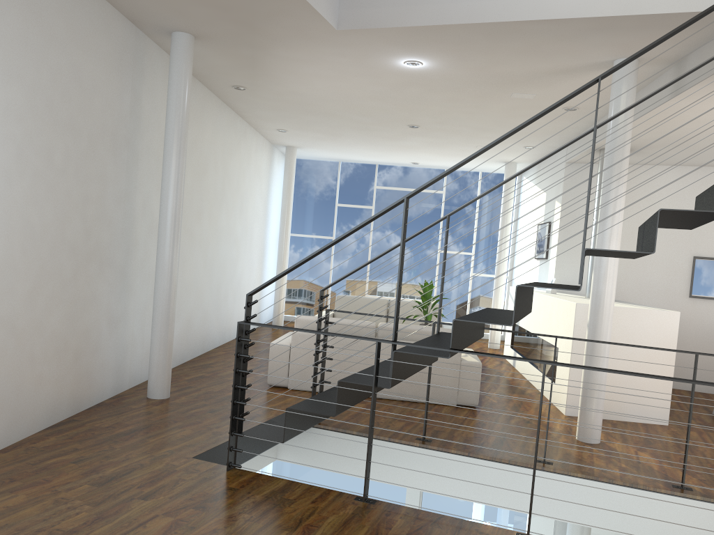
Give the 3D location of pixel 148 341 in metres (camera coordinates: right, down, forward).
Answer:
(-1.55, 0.43, 4.58)

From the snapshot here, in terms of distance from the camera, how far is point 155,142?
14.5 feet

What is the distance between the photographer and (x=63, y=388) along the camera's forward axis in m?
3.45

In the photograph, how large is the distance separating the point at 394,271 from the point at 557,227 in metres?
3.02

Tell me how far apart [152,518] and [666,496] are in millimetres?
2491

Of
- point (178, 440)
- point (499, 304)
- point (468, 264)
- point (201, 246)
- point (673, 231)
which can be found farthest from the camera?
point (468, 264)

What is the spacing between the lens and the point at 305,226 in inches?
360

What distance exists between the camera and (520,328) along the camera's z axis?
6.58 meters

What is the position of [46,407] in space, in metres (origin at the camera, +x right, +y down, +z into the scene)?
(-1.66, 0.66, 3.30)

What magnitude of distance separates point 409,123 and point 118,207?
3.20 meters

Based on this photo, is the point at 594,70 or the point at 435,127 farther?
the point at 435,127

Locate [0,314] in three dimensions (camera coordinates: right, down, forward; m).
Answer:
(-1.65, 0.14, 2.85)

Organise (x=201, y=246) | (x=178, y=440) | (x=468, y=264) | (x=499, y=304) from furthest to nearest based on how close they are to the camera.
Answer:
1. (x=468, y=264)
2. (x=499, y=304)
3. (x=201, y=246)
4. (x=178, y=440)

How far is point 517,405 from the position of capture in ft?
15.8

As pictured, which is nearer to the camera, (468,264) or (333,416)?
(333,416)

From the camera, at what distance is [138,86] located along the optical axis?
13.3ft

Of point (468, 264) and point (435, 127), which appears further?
point (468, 264)

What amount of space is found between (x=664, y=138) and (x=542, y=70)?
148 centimetres

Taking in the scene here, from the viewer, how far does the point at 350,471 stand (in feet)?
12.3

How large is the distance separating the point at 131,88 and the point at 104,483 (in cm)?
251

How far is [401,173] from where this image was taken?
355 inches

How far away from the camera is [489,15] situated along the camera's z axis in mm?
3413

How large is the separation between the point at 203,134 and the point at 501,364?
3.89 m
